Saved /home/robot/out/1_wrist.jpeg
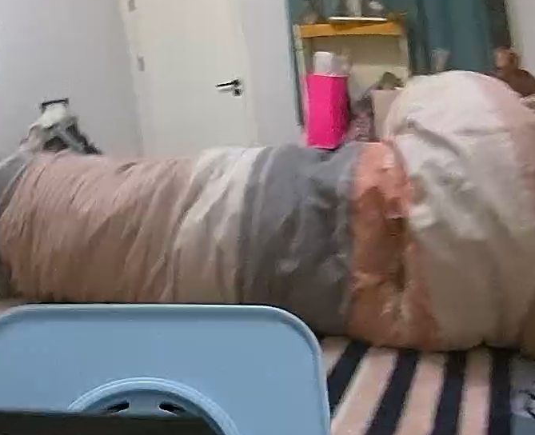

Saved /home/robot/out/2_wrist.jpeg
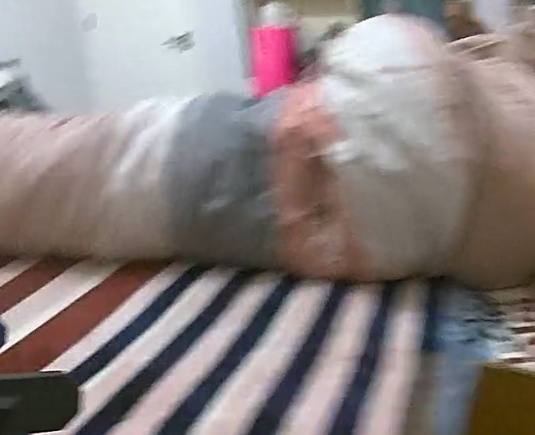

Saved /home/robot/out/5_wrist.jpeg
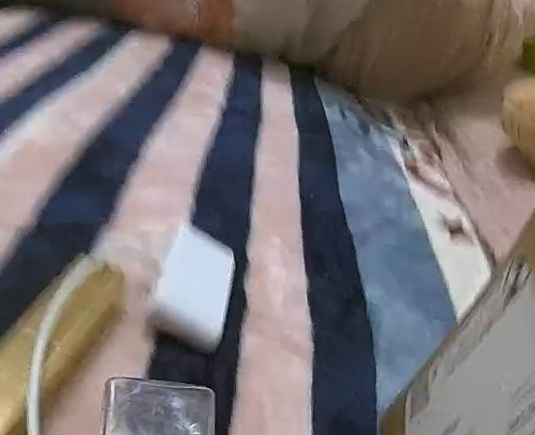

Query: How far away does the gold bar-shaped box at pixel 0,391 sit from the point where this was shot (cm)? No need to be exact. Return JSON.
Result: {"result_cm": 12}
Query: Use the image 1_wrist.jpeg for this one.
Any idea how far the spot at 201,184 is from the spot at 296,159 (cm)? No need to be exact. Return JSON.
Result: {"result_cm": 14}
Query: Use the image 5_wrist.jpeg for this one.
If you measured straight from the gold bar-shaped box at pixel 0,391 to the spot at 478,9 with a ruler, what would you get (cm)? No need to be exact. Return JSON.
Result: {"result_cm": 57}
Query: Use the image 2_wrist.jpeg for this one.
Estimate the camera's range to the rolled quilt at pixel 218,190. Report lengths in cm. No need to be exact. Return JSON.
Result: {"result_cm": 67}
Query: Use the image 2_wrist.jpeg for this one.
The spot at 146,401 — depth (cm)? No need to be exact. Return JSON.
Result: {"result_cm": 43}
